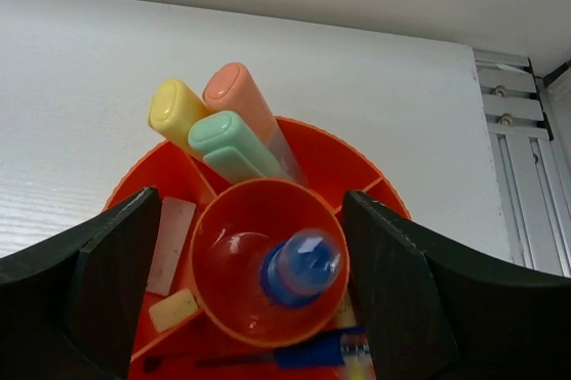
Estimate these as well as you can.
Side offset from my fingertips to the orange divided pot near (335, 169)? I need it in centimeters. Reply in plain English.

The left/right gap between the gripper fingers and the orange divided pot near (335, 169) measures 4.5 centimeters right.

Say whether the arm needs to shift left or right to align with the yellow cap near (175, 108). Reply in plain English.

Relative to my fingers, the yellow cap near (175, 108) is on my left.

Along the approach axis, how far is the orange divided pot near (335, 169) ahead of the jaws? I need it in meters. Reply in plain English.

The forward offset of the orange divided pot near (335, 169) from the gripper's fingertips along the gripper's pointing direction is 0.046 meters.

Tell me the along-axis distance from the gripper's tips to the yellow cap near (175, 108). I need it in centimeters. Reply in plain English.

Along the gripper's pointing direction, the yellow cap near (175, 108) lies ahead of the fingertips by 3.0 centimeters.

